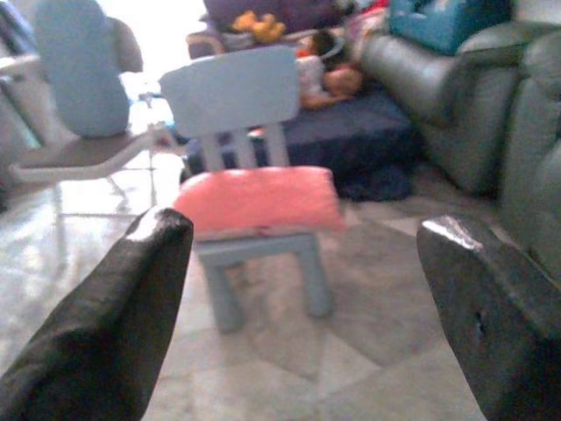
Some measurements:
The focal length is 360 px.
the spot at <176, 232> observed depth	9 centimetres
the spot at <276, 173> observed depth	92 centimetres
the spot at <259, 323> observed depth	98 centimetres
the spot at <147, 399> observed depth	8 centimetres
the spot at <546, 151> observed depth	81 centimetres
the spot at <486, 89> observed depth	100 centimetres
